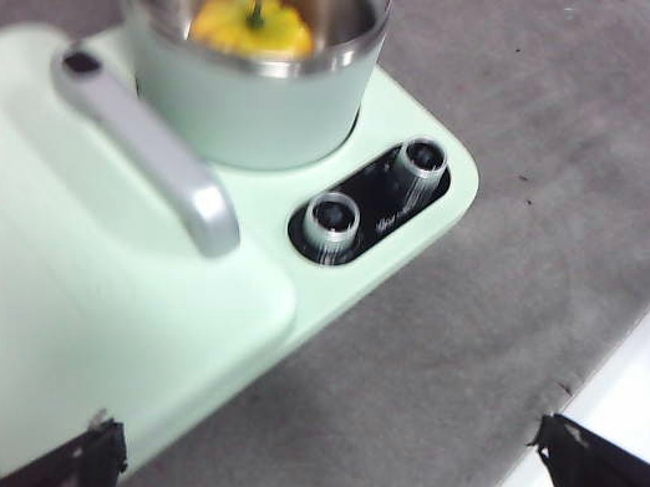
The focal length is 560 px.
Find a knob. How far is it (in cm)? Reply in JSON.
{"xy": [420, 162], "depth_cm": 38.1}
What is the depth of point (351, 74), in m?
0.32
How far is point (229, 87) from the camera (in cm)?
30.4
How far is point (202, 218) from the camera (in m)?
0.28
